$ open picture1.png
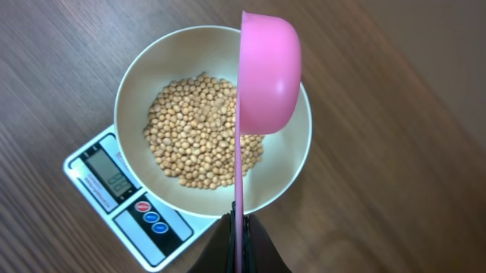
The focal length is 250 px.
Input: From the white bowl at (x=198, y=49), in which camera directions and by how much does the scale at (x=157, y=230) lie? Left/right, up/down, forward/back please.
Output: left by 4.6 centimeters / down by 18.4 centimeters / forward by 1.5 centimeters
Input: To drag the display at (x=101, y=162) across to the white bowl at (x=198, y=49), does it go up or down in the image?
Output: up
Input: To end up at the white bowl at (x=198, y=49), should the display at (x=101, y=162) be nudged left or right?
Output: right
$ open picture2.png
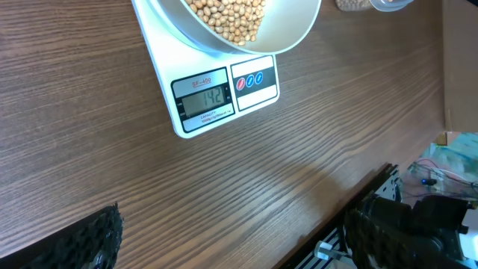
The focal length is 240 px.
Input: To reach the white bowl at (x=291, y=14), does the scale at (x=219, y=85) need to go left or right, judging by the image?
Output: right
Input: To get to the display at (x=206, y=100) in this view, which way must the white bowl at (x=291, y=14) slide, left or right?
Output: left
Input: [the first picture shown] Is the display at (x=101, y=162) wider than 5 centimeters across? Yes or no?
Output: no
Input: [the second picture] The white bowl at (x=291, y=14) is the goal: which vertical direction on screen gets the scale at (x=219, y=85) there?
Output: up
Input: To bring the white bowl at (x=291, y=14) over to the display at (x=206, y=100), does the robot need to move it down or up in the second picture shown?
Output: down
